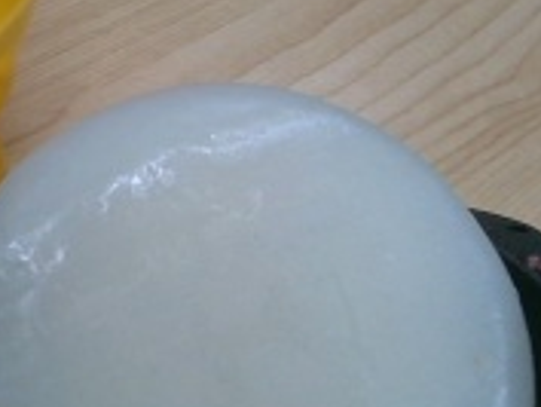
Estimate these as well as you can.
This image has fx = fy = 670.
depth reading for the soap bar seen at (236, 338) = 6.8 cm
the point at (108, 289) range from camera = 6.8 cm
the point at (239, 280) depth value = 7.1 cm
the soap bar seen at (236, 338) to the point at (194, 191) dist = 1.7 cm
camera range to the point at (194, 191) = 7.4 cm
